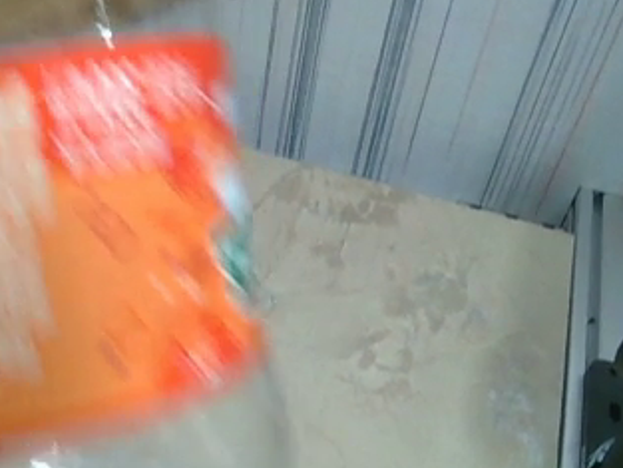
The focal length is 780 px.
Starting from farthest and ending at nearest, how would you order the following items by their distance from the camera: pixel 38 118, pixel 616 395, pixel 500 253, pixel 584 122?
pixel 584 122, pixel 500 253, pixel 616 395, pixel 38 118

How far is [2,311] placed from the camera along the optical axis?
0.078 m

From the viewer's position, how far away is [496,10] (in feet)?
2.096

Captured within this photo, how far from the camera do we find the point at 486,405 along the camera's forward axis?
489mm

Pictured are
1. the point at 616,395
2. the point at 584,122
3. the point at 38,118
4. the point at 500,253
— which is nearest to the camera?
the point at 38,118

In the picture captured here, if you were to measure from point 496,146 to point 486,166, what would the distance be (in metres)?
0.021

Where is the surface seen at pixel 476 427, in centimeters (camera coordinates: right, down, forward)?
(9.7, 11.6, 47.5)

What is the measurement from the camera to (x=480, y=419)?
0.479m

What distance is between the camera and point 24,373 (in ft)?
0.259

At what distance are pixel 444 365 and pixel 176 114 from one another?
17.52 inches

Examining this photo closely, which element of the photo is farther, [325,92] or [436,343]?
[325,92]

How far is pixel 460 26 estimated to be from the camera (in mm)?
652

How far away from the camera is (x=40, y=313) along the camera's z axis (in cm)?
7.9

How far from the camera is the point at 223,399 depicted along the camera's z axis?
9.6cm

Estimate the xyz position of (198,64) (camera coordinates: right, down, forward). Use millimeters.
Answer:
(-13, -19, 91)

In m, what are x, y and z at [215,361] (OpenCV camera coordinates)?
(-0.011, 0.015, 0.092)

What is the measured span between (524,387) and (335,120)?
314 mm

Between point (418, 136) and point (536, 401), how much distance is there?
0.287 metres

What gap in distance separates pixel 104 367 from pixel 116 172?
2.1 centimetres

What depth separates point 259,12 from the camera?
68.5cm

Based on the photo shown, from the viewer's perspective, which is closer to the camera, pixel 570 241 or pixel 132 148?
pixel 132 148

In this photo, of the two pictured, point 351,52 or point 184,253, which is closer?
point 184,253

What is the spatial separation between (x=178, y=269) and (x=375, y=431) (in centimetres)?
39.1
